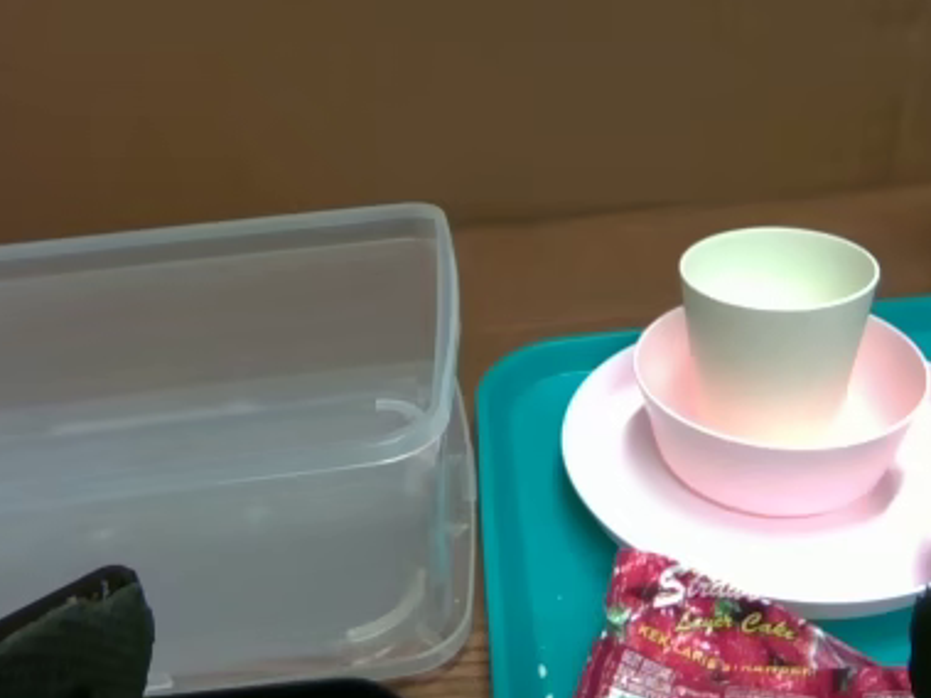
Q: Range to the cup? Give it in cm.
A: 29.2 centimeters
Q: open gripper how much for the cup? Give it in cm.
A: 6.8 centimeters
